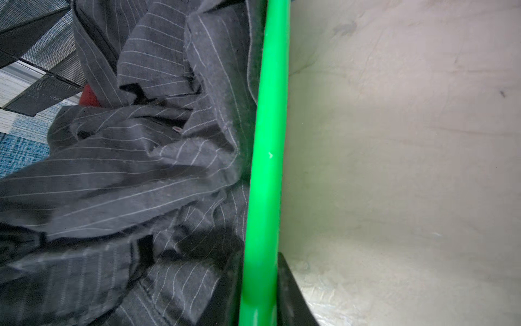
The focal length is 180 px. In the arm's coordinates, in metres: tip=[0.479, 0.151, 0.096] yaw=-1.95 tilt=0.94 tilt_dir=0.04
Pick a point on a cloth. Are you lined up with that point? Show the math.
Cloth: pixel (123, 216)
Where the gripper would land if lowered straight down: (298, 253)
Gap right in the image ≈ -0.089 m
Gap up in the image ≈ 0.025 m
Image right, in the arm's axes = (cos(yaw), sin(yaw)) = (cos(-1.95), sin(-1.95)) = (-0.370, -0.929)
Image up, in the arm's axes = (-sin(yaw), cos(yaw)) = (0.929, -0.370)
Move = gap right × image right + gap up × image up = -0.089 × (-0.370, -0.929) + 0.025 × (0.929, -0.370) = (0.056, 0.073) m
New position = tip + move = (0.479, 0.151) + (0.056, 0.073) = (0.535, 0.224) m
Length of the move = √(0.056² + 0.073²) = 0.092 m
Lined up (within 0.02 m)? 0.092 ≥ 0.02, so no
